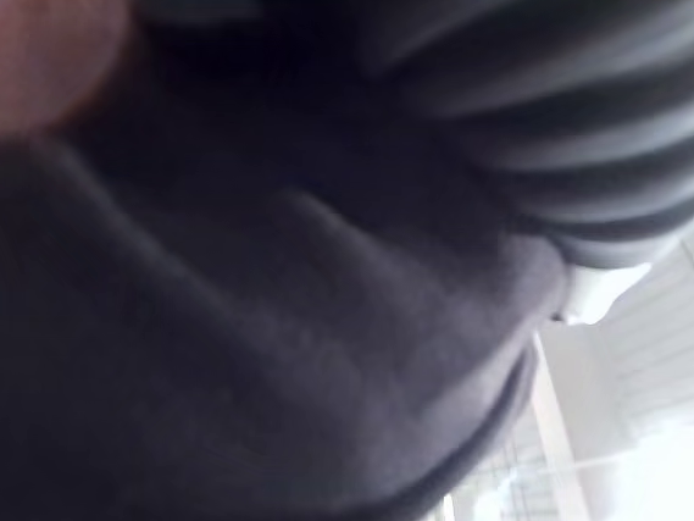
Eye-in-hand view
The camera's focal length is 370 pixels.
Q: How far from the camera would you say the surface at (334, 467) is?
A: Approximately 60 mm.
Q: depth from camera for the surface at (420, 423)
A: Approximately 66 mm.
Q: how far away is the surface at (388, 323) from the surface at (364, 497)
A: Approximately 30 mm.
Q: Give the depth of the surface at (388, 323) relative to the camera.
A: Approximately 67 mm.
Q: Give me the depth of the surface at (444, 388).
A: Approximately 67 mm.
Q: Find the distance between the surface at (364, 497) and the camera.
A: Approximately 61 mm.
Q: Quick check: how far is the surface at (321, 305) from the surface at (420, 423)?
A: Approximately 28 mm.
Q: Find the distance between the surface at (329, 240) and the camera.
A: Approximately 67 mm.
